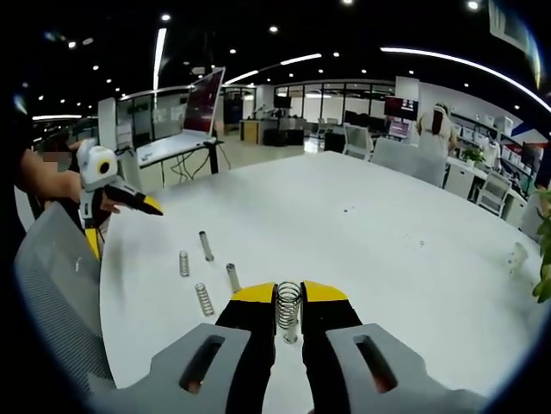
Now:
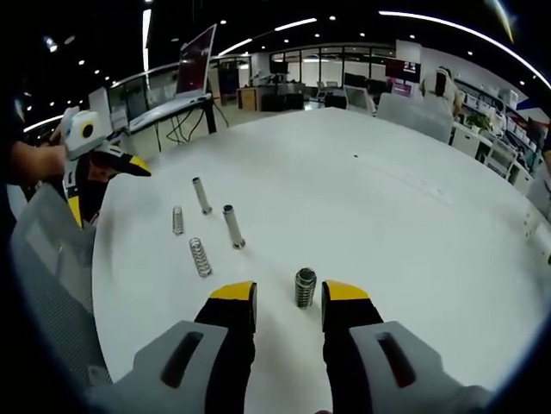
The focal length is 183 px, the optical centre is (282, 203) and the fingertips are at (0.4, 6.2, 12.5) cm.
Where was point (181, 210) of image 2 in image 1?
[186, 254]
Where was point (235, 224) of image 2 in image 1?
[236, 279]
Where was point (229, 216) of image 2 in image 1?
[231, 273]
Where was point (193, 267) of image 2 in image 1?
[198, 307]
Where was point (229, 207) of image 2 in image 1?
[232, 265]
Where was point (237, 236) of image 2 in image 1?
[236, 286]
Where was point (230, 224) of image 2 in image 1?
[231, 279]
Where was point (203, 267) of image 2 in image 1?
[206, 308]
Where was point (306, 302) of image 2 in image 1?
[291, 340]
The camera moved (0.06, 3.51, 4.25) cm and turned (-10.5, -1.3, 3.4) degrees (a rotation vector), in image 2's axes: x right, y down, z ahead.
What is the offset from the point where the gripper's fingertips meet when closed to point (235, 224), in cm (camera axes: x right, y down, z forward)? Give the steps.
Match in image 1: (236, 279)
Lens distortion: too large to triangulate
Depth by eye ~ 19.0 cm
Right of the camera ~ -5.1 cm
Down from the camera ~ 2.2 cm
From the fingertips = (right, down, depth) - fingertips = (-5.1, 2.2, 19.0) - (0.4, 6.2, 12.5) = (-5.5, -4.0, 6.5) cm
If I closed now, would that point be between the fingertips? no
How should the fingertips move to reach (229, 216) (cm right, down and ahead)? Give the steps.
Match in image 1: (231, 273)
Lens distortion: too large to triangulate
Depth by eye ~ 18.0 cm
Right of the camera ~ -5.4 cm
Down from the camera ~ 1.3 cm
From the fingertips = (right, down, depth) - fingertips = (-5.4, 1.3, 18.0) - (0.4, 6.2, 12.5) = (-5.8, -4.9, 5.5) cm
If I closed now, would that point be between the fingertips? no
